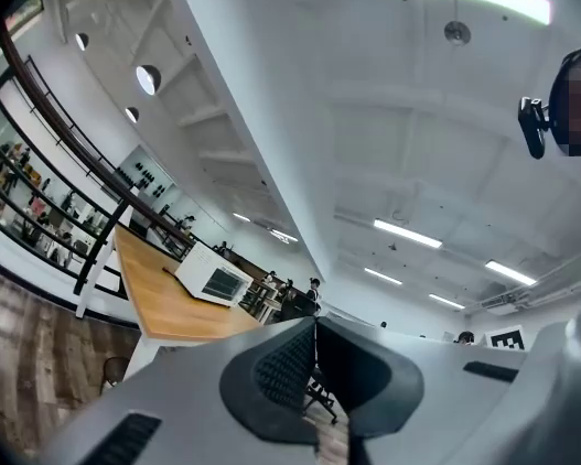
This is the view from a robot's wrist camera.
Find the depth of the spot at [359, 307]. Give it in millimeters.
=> 4934 mm
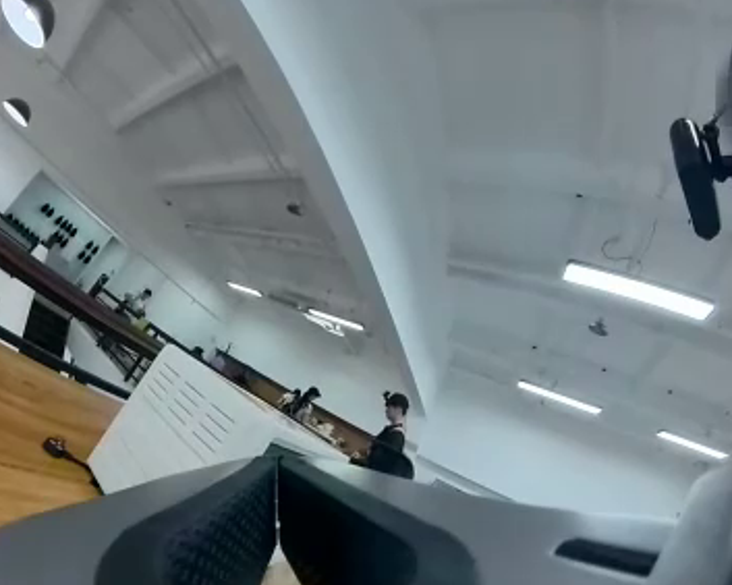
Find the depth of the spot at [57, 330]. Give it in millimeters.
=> 2949 mm
